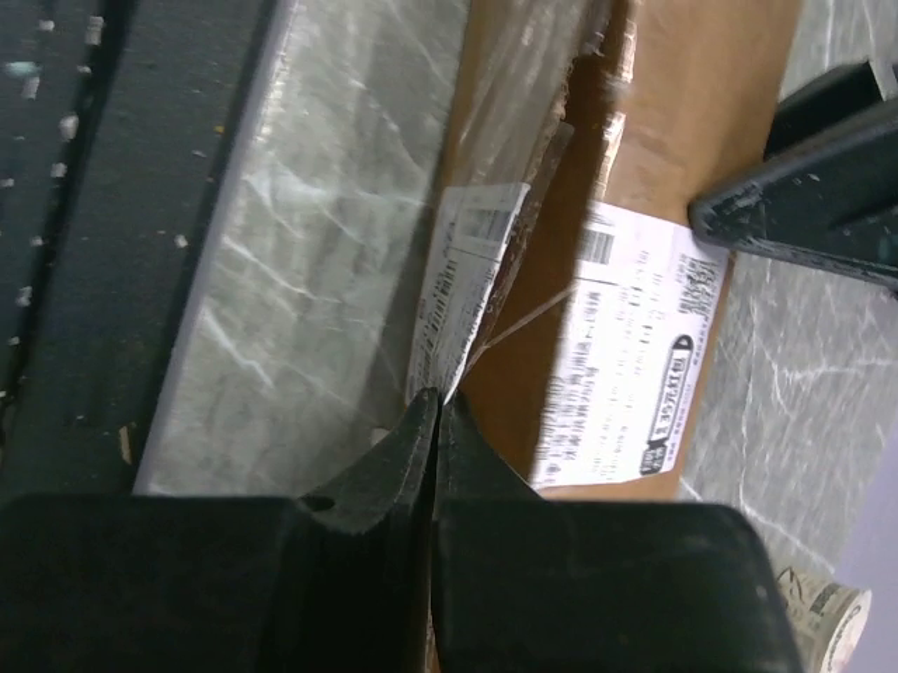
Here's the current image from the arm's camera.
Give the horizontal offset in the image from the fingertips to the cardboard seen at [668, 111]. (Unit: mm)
My estimate is 59 millimeters right.
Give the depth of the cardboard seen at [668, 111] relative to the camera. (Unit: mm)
Its depth is about 141 millimeters.
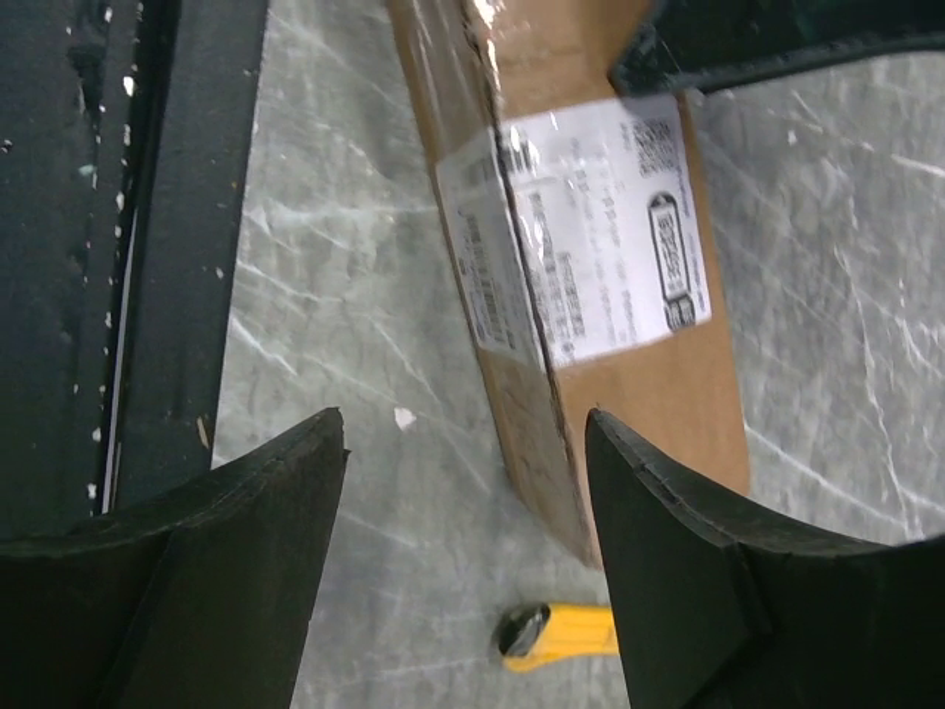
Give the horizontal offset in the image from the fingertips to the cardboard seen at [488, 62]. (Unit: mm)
My estimate is 6 millimeters right.
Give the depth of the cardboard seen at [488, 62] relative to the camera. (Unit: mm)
Its depth is about 164 millimeters.
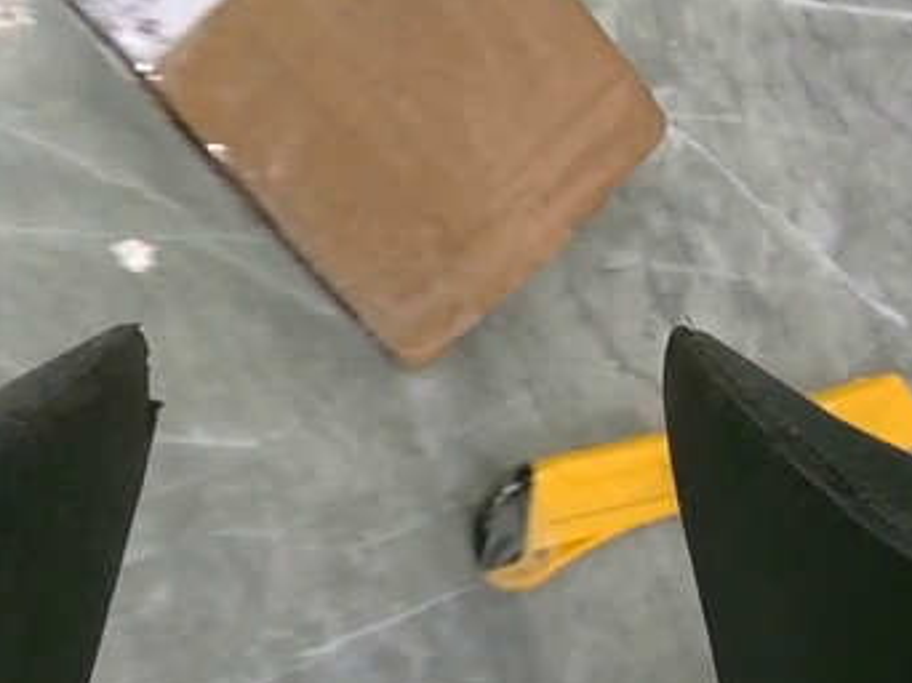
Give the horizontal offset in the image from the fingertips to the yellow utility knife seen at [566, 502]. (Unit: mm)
My estimate is 37 millimeters right.
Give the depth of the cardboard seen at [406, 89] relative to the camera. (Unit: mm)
Its depth is about 189 millimeters.
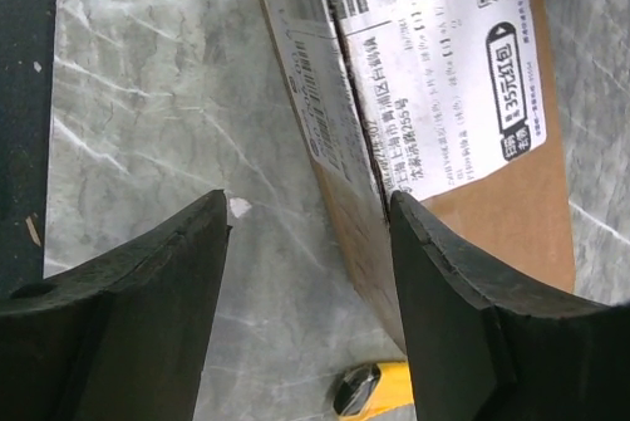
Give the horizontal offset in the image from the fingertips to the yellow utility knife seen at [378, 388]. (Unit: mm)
My estimate is 32 millimeters right.
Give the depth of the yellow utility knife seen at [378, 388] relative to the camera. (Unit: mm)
Its depth is about 246 millimeters.
